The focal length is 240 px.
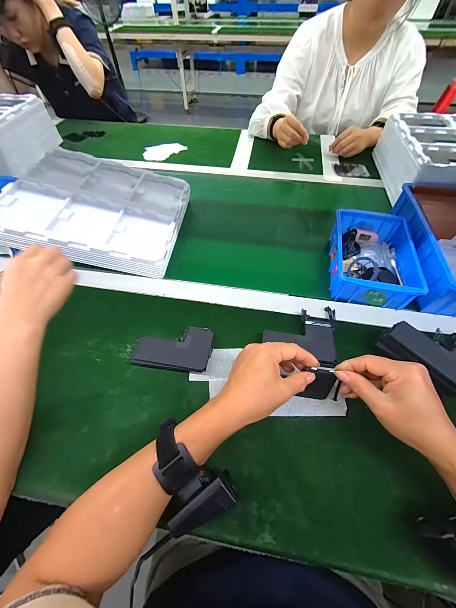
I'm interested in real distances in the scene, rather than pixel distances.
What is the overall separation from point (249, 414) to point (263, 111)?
3.081 ft

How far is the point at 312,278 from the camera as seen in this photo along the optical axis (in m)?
0.55

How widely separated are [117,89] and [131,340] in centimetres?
125.4

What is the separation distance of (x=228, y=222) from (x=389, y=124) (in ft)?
1.83

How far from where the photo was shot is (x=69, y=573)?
0.636ft

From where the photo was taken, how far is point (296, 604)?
0.30m

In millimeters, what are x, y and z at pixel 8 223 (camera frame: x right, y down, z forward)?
(-372, -136, 404)

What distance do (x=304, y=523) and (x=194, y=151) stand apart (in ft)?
3.03

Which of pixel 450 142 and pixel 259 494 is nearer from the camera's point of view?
pixel 259 494

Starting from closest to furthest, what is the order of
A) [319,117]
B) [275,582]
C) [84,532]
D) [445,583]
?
1. [84,532]
2. [445,583]
3. [275,582]
4. [319,117]

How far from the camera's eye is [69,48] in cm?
75.4

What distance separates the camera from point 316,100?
87.0 centimetres

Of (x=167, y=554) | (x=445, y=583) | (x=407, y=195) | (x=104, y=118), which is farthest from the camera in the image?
(x=104, y=118)

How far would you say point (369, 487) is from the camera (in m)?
0.28

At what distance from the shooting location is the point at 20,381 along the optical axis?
282 millimetres

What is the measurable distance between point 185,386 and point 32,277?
0.809 ft

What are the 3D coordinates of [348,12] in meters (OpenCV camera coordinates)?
(0.371, -0.899, 0.735)

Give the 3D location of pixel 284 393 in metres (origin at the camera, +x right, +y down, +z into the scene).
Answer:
(0.061, 0.097, 0.258)

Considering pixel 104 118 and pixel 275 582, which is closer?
pixel 275 582

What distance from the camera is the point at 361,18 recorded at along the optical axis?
0.71 metres

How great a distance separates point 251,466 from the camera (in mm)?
290

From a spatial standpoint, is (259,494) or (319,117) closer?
(259,494)

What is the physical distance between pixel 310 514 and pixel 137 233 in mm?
500
